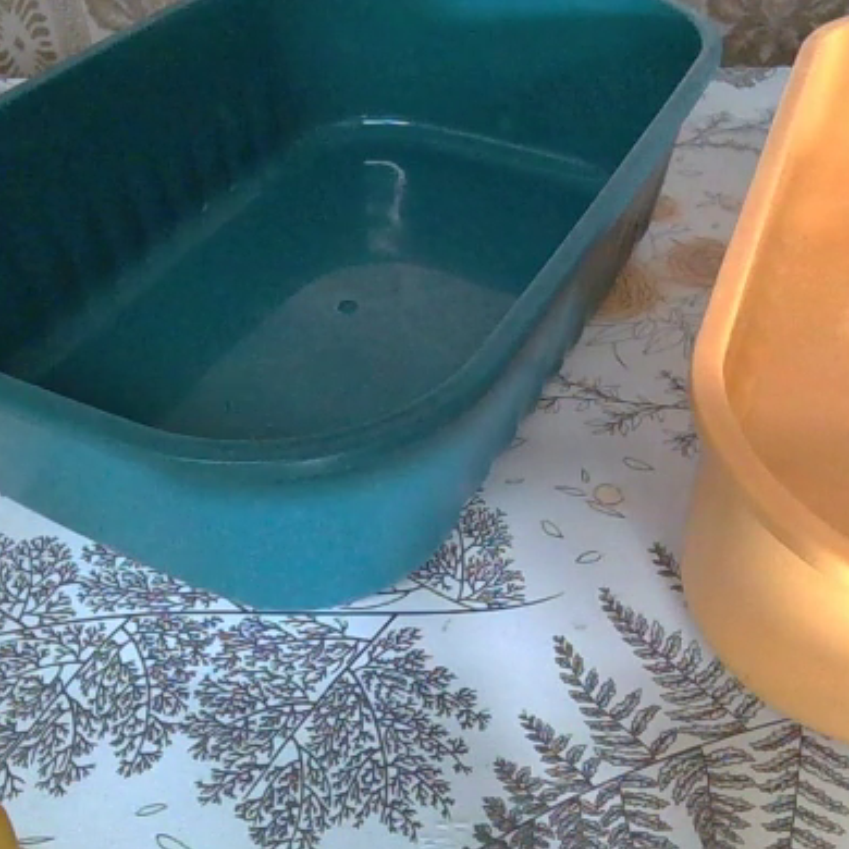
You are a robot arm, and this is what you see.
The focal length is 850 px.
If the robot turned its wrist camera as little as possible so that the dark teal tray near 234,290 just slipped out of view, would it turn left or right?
right
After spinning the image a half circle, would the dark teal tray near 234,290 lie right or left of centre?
right
